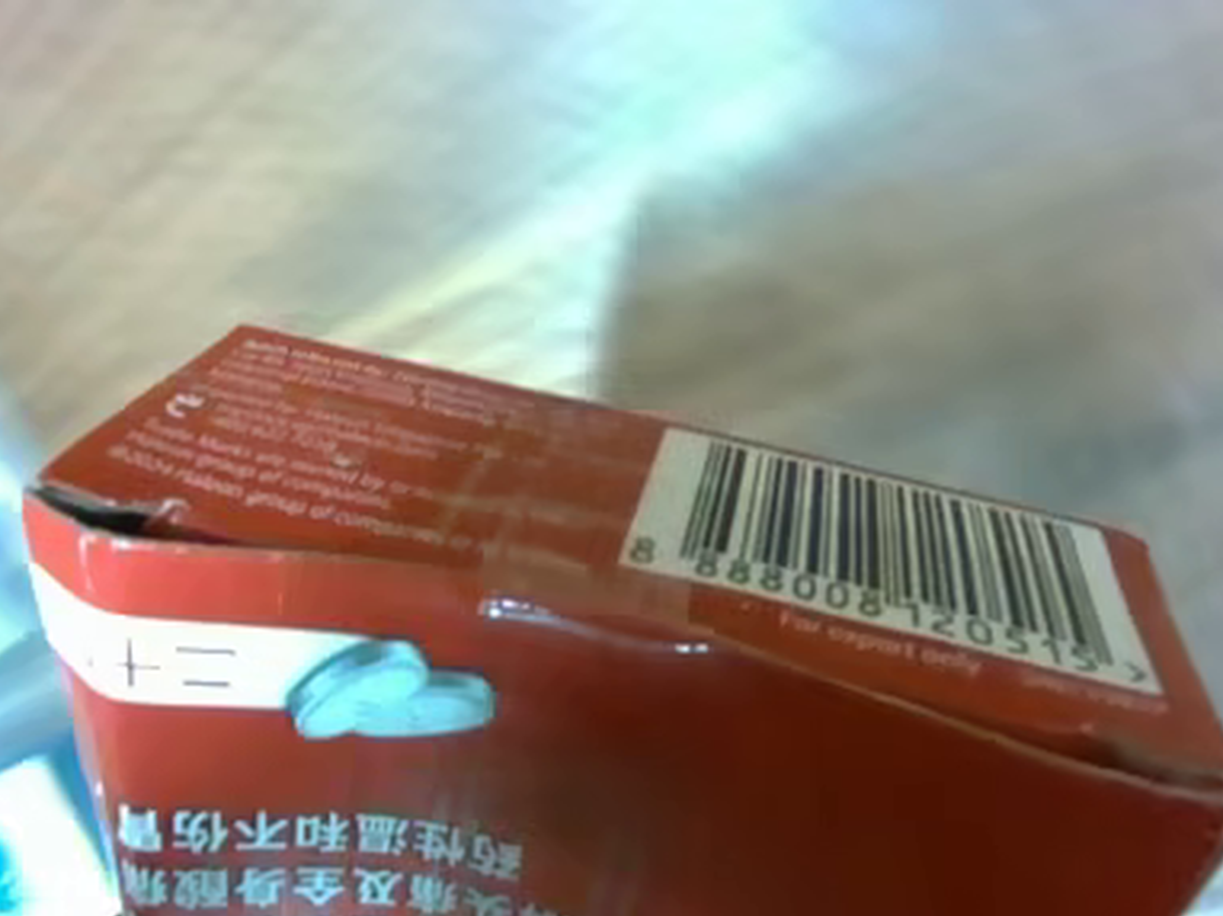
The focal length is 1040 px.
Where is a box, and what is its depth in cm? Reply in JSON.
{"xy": [667, 767], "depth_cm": 5.6}
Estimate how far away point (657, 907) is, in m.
0.062
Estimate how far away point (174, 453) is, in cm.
6.1
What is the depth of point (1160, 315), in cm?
16.3
